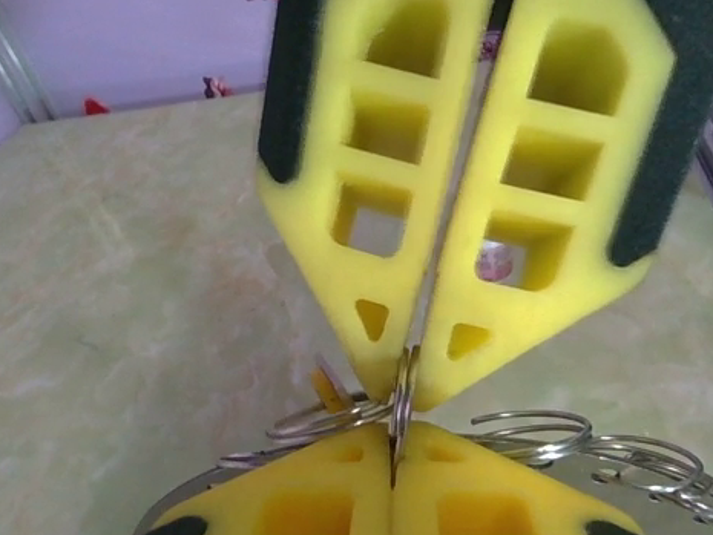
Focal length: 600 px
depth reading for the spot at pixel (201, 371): 359 mm
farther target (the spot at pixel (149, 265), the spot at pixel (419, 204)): the spot at pixel (149, 265)
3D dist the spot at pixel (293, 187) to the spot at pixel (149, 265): 401 mm
